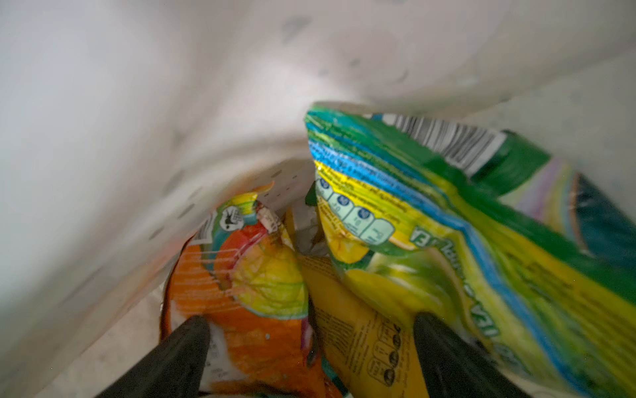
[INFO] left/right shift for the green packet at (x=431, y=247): Right: 43 millimeters
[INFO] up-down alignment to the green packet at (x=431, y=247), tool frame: Up: 37 millimeters
